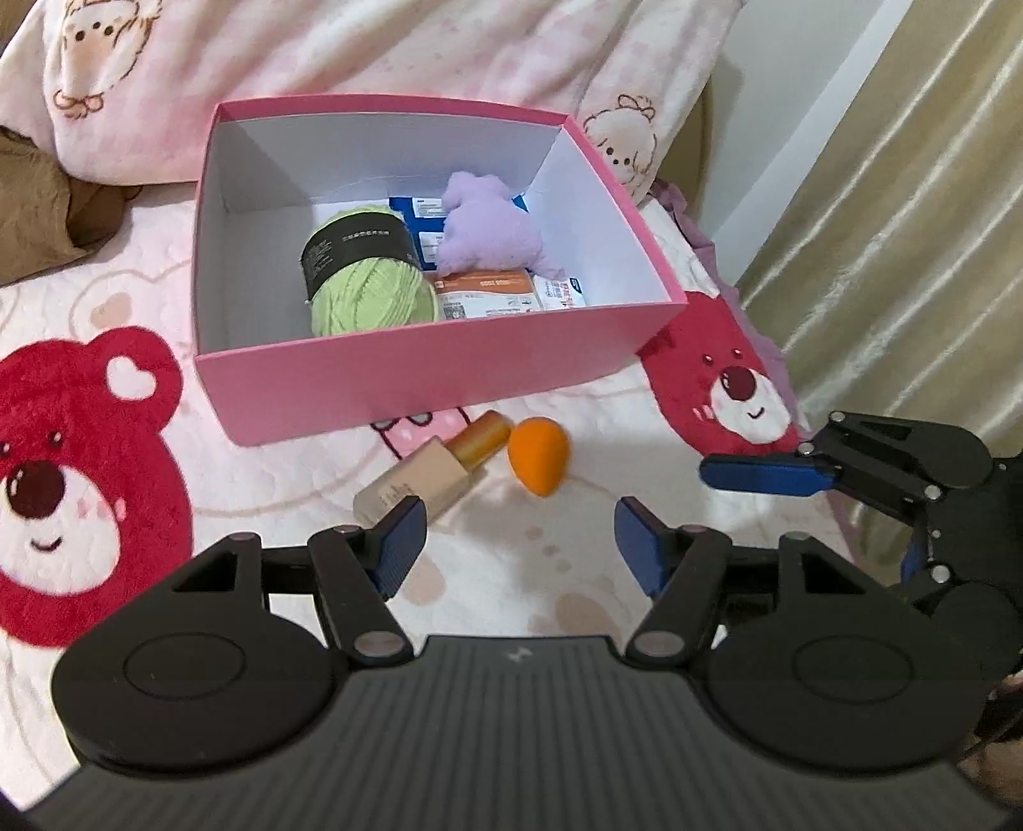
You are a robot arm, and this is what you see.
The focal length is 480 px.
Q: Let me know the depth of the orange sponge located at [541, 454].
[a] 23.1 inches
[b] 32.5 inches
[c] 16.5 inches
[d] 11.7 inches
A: d
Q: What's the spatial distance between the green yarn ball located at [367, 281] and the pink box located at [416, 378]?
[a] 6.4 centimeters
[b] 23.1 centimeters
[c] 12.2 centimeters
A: a
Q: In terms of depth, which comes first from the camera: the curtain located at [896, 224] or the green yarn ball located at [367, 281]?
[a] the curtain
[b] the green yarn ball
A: b
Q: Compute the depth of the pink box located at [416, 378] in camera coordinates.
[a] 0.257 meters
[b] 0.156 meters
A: a
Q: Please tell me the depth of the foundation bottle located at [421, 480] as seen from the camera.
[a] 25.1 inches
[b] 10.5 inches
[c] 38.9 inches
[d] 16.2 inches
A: b
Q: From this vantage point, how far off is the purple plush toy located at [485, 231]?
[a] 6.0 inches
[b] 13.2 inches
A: b
